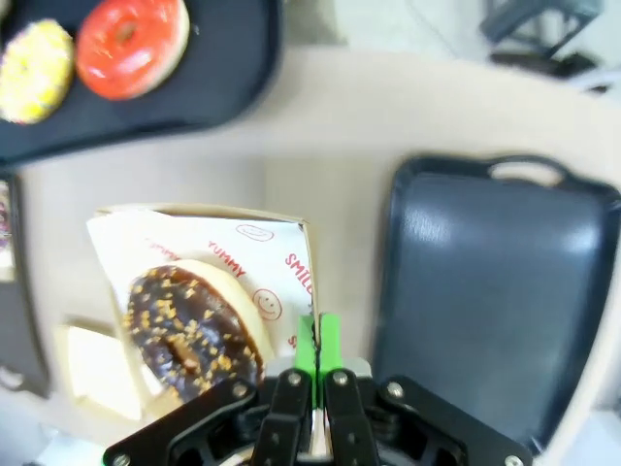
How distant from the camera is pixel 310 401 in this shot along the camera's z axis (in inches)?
3.71

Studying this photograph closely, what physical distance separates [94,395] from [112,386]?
0.174ft

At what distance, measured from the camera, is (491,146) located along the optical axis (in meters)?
0.313

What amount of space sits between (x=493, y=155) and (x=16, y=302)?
0.688 meters

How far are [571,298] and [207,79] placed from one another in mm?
477

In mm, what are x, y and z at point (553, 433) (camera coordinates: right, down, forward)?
(336, 265, 352)

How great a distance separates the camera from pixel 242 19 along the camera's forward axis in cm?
30.8

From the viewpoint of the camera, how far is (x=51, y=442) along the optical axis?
22.51 inches

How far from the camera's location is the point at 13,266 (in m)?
0.375

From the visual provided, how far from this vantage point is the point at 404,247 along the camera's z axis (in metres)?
0.339

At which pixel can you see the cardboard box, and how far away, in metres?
(195, 208), 0.149 metres

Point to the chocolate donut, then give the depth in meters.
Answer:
(189, 335), 0.146 meters

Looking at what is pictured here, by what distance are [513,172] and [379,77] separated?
16.6cm

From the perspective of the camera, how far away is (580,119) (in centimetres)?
29.4

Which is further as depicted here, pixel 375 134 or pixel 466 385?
pixel 466 385

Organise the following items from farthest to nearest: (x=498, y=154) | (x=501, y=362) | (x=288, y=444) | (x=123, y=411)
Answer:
(x=123, y=411)
(x=501, y=362)
(x=498, y=154)
(x=288, y=444)

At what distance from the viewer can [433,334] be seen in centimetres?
35.6

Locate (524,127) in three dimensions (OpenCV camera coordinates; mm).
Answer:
(221, -119, 305)

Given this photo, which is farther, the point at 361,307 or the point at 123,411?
the point at 123,411
